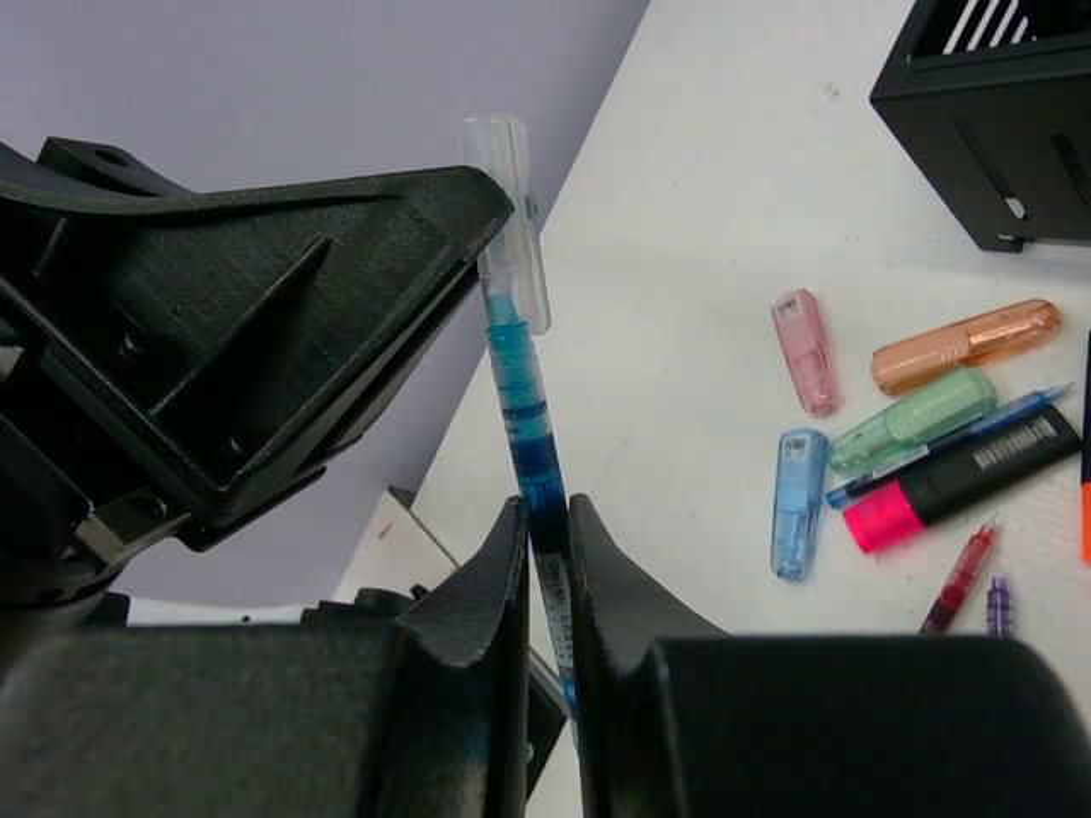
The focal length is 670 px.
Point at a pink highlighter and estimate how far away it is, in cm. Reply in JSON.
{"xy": [796, 319], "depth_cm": 40.8}
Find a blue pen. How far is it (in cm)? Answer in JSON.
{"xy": [1028, 404], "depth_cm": 30.2}
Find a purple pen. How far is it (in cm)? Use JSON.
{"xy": [998, 614], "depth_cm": 28.4}
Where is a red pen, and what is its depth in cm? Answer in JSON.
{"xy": [964, 575], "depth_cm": 29.9}
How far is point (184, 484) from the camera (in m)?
0.129
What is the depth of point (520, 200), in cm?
12.8
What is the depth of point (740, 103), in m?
0.541
